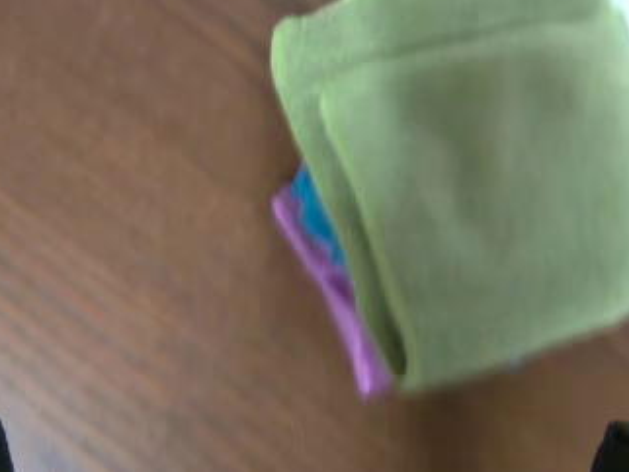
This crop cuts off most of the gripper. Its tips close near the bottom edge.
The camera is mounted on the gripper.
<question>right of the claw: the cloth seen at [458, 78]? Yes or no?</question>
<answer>yes</answer>
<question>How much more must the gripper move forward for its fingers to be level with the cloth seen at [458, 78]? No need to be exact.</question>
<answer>Approx. 19 cm.</answer>
